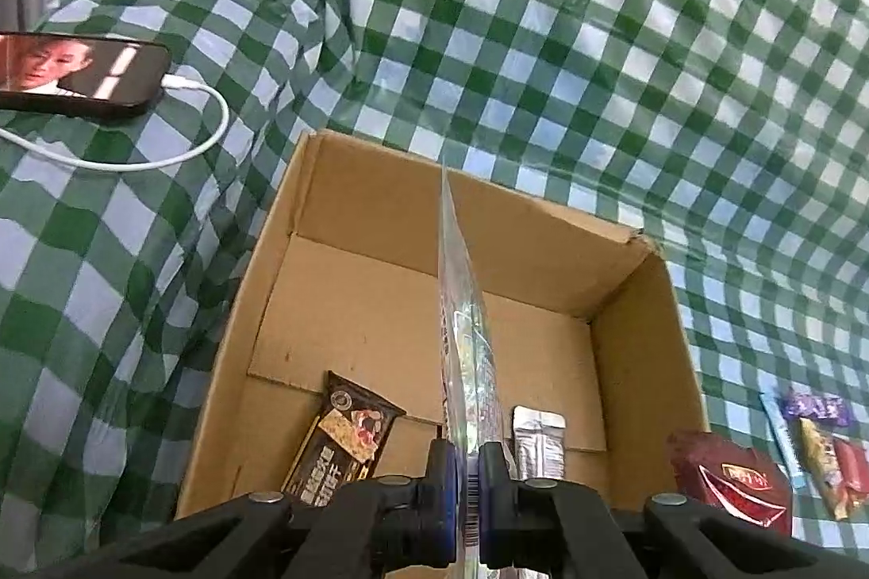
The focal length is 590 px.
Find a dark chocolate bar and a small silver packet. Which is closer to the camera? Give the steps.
Dark chocolate bar: pixel (340, 455), depth ≈ 33.0 cm
Small silver packet: pixel (537, 453), depth ≈ 39.4 cm
Depths: 33.0 < 39.4
Closer: dark chocolate bar
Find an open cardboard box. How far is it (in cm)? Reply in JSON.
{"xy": [631, 328], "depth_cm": 44.4}
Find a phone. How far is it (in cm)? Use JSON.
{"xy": [51, 72], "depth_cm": 25.6}
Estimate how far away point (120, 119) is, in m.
0.276
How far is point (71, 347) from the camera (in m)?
0.225
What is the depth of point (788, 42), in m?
0.542
